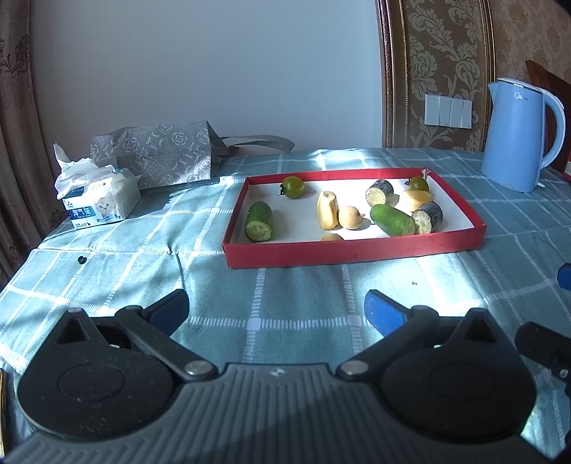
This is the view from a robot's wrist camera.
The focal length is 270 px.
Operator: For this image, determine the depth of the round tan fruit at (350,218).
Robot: ~31.6 cm
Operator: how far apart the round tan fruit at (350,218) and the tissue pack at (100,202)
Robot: ~40.2 cm
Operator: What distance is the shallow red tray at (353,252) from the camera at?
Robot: ~26.7 cm
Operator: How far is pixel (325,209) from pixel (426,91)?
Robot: ~56.1 cm
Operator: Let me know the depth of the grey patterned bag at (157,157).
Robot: ~48.9 cm
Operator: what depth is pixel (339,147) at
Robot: ~76.8 cm
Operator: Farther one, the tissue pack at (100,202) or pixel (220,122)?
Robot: Pixel (220,122)
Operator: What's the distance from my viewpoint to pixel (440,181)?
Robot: ~36.0 cm
